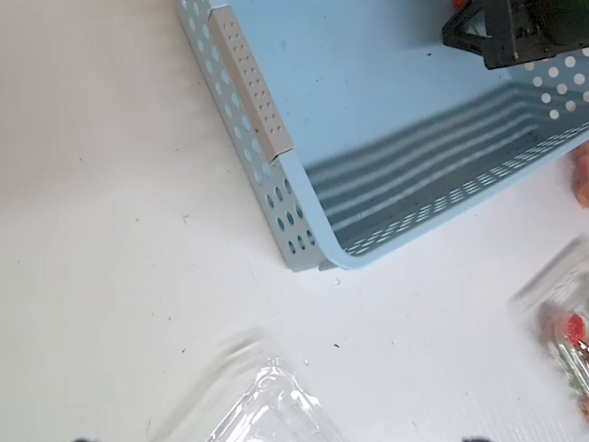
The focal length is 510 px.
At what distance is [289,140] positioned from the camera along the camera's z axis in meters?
0.254

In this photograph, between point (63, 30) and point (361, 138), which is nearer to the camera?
point (63, 30)

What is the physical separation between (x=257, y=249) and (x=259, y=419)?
93mm

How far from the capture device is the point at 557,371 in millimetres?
393

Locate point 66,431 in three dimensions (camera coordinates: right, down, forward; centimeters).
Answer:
(-11.6, 9.9, 26.5)

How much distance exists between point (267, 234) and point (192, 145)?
0.072m

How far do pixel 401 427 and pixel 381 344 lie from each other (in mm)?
49

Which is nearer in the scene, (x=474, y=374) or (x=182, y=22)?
(x=182, y=22)

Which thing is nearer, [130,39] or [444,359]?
[130,39]

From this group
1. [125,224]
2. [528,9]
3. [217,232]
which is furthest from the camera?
[528,9]

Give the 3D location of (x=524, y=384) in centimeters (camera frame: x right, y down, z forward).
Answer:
(16.5, 10.8, 38.0)

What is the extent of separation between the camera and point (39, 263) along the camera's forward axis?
276 mm

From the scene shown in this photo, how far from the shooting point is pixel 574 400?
39.4 cm

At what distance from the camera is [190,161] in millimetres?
320

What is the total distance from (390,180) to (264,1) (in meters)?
0.155

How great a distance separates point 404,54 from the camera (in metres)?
0.405

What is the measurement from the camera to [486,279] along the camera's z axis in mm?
387

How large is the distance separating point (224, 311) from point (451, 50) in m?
0.281

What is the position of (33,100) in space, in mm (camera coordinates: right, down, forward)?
(-154, -67, 292)

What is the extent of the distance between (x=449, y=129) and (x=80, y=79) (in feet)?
0.900

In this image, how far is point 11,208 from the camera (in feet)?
0.907

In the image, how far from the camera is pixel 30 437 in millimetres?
259

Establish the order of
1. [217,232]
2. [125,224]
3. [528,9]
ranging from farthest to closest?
[528,9] → [217,232] → [125,224]
